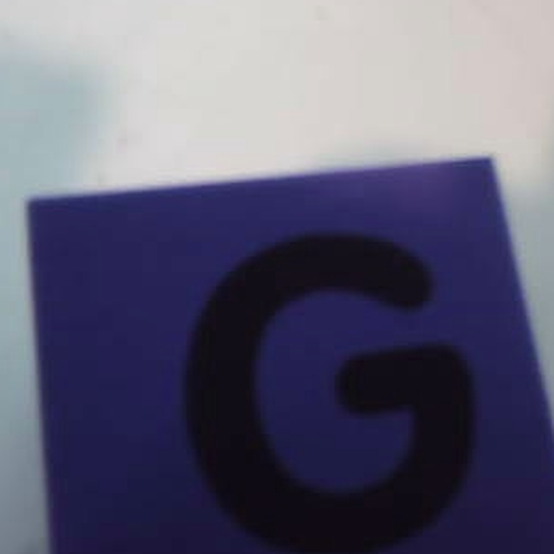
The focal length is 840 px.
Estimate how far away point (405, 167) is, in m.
0.092
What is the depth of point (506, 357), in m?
0.088
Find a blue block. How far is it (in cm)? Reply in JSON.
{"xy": [307, 471], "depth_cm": 8.1}
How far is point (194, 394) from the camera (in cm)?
8.1
